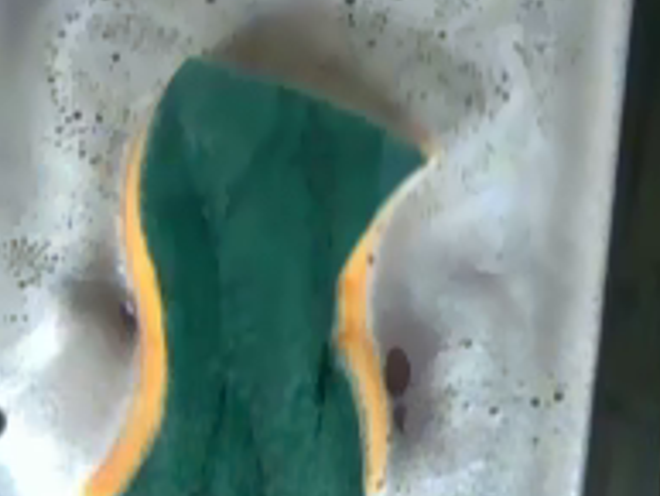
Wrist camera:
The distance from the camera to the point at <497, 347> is 0.300 m.
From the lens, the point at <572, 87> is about 0.297 m away.
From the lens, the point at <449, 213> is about 0.295 m away.
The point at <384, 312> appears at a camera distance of 0.294 m.
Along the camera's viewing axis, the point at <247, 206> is 0.261 m out.
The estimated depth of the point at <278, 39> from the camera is 0.285 m.
